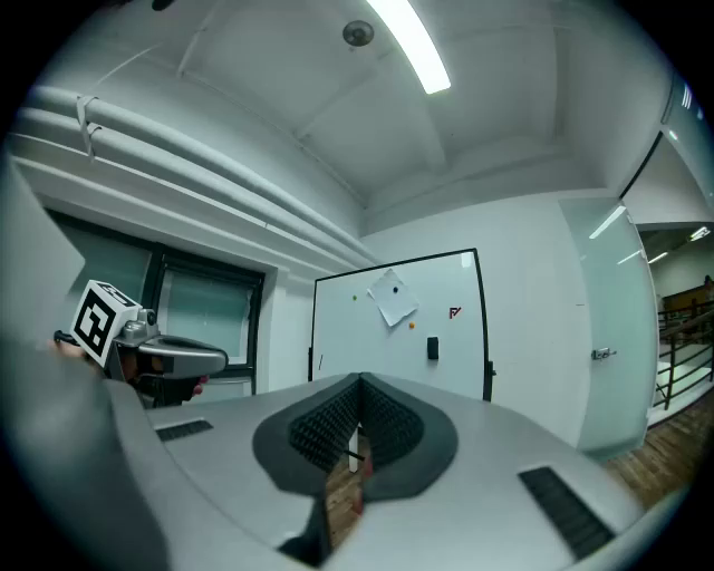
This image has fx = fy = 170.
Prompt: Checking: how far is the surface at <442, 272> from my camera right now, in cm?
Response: 86.6 cm

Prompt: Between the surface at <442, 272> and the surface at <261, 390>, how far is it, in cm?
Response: 161.5 cm

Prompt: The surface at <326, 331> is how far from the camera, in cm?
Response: 125.0 cm

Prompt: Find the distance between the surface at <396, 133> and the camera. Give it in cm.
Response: 152.6 cm

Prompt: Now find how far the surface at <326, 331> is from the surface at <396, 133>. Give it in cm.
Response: 225.7 cm

